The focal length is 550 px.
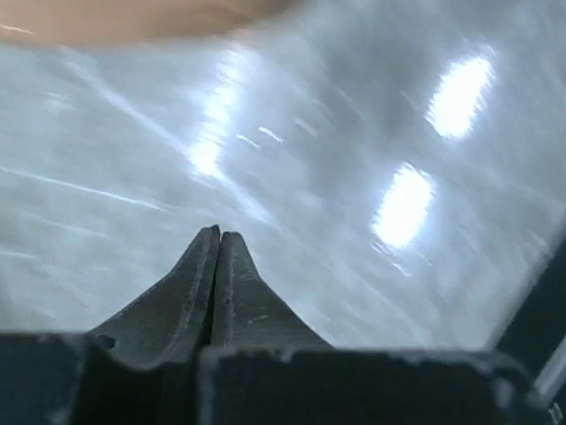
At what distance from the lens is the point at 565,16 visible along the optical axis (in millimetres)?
207

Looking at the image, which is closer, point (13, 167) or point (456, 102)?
point (456, 102)

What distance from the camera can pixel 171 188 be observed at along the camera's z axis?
254 millimetres

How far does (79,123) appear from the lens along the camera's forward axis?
24.7 centimetres

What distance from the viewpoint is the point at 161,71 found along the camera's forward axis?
232mm

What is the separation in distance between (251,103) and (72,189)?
0.324 ft

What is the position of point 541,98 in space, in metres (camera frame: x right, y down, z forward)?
(0.101, -0.045, 0.220)

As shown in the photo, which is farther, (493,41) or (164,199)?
(164,199)

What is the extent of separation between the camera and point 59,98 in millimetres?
243

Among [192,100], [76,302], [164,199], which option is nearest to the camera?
[192,100]

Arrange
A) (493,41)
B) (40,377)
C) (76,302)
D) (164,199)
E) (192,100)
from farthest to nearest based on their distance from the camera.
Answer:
1. (76,302)
2. (164,199)
3. (192,100)
4. (493,41)
5. (40,377)

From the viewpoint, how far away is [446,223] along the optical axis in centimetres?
24.5

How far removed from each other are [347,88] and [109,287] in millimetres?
155

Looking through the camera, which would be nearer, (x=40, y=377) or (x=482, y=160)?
(x=40, y=377)

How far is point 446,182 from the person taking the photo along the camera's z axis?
23.8 centimetres

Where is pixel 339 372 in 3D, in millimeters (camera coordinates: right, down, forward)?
(3, 9, 34)

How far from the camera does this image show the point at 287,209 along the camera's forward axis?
0.25 metres

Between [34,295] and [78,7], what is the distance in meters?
0.15

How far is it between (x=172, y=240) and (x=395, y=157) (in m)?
0.11

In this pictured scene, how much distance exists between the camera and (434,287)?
0.26 metres

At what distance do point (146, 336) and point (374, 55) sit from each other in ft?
0.56

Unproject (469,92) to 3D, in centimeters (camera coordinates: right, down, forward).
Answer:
(7.4, -4.8, 22.2)

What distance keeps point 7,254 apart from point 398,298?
0.651 ft
